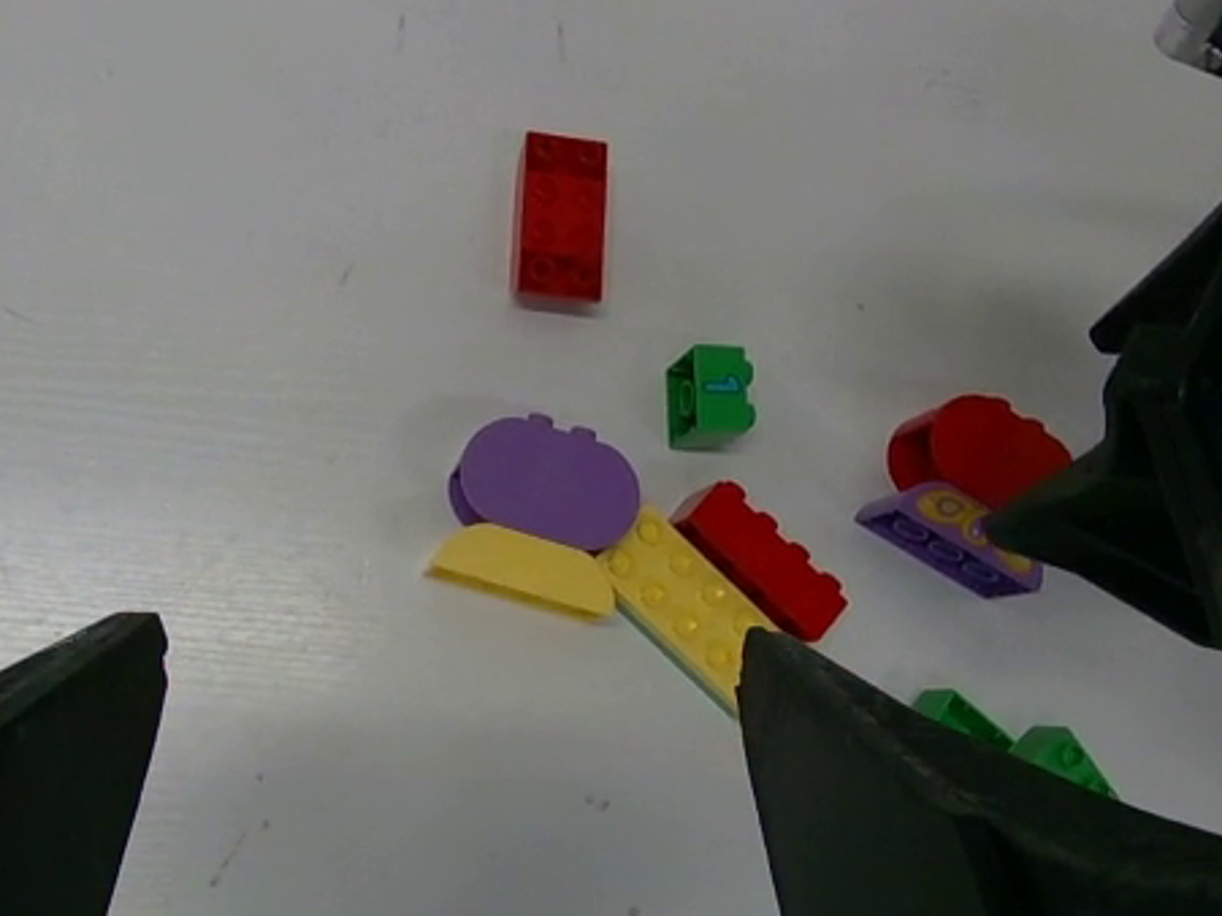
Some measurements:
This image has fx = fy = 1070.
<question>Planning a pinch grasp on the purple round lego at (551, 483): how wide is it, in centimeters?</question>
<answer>3.8 cm</answer>
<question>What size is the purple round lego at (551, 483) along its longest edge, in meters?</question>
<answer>0.062 m</answer>
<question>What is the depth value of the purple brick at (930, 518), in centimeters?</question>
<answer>38.7 cm</answer>
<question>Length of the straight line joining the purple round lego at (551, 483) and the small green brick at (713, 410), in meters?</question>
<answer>0.066 m</answer>
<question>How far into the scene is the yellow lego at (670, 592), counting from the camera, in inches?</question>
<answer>14.8 in</answer>
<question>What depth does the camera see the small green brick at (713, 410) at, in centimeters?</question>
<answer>37.8 cm</answer>
